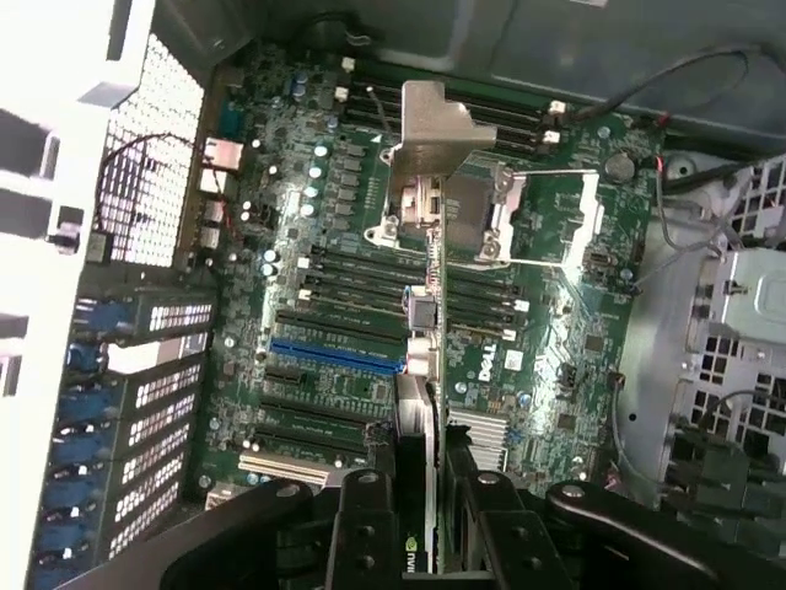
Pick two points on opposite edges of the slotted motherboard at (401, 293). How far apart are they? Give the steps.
True size ≈ 29.0 cm
Edges: (212, 266), (625, 326)
Size in pixels = √((625 - 212)² + (326 - 266)²) = 417 px
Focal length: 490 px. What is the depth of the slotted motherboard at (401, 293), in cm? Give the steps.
Distance = focal length × true size / size in pixels = 490 × 29.0 / 417 = 34.1 cm
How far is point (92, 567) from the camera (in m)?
0.231
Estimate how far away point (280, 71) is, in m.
0.333
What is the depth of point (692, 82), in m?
0.282
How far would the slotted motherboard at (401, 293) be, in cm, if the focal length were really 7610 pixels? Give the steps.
Distance = focal length × true size / size in pixels = 7610 × 29.0 / 417 = 529.2 cm
